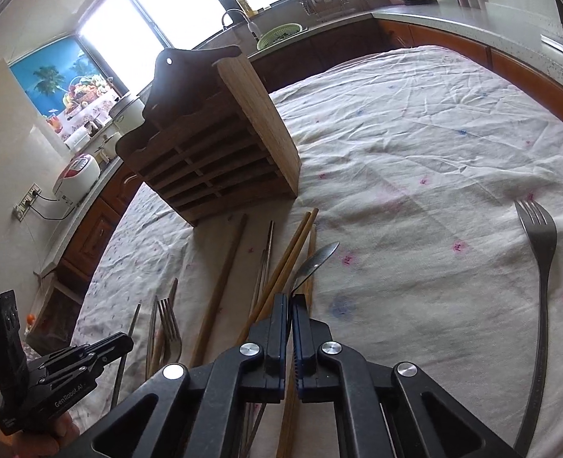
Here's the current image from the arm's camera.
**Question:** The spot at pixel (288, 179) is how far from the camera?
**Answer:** about 220 millimetres

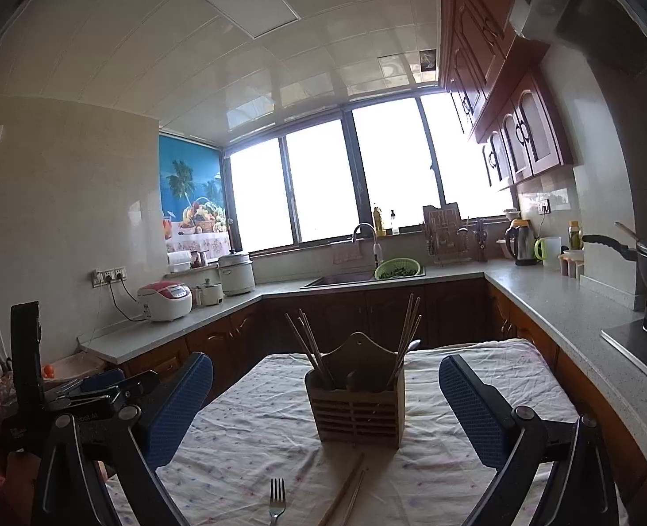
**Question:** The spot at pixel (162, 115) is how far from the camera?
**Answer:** about 1625 millimetres

